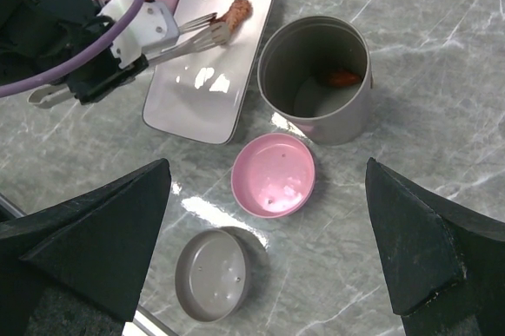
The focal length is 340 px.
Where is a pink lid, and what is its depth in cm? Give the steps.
Position in the image: (272, 175)
Edge pixels: (231, 175), (315, 175)
Size in pixels = 315 - 231 = 84 px
Actual size ≈ 11.0 cm
Depth = focal length · actual size / size in pixels = 340 · 11.0 / 84 = 44.5 cm
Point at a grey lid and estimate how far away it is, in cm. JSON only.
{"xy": [210, 274], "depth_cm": 45.8}
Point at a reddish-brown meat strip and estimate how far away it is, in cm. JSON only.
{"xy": [236, 9], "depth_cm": 49.0}
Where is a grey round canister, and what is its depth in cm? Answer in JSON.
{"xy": [316, 107], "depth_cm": 46.1}
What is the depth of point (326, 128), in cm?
34.3
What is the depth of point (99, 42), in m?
0.287
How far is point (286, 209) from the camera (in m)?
0.438
